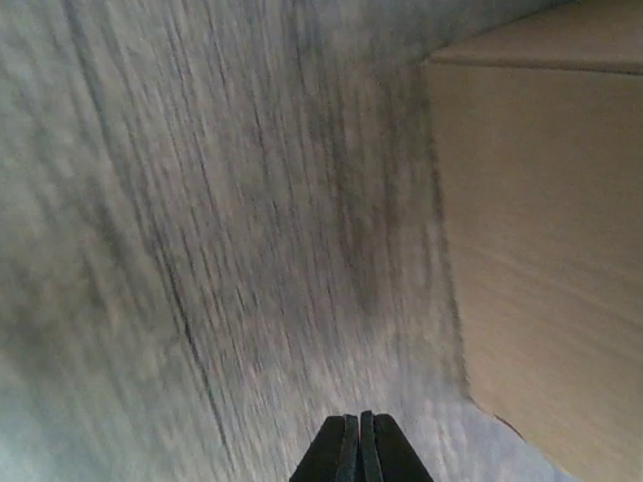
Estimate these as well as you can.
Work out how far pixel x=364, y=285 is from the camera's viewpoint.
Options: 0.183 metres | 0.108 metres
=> 0.108 metres
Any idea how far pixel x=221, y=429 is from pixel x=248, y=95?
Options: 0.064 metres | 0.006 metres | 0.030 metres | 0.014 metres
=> 0.064 metres
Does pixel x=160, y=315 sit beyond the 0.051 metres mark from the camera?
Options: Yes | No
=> Yes
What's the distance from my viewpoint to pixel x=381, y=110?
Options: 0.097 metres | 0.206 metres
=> 0.097 metres
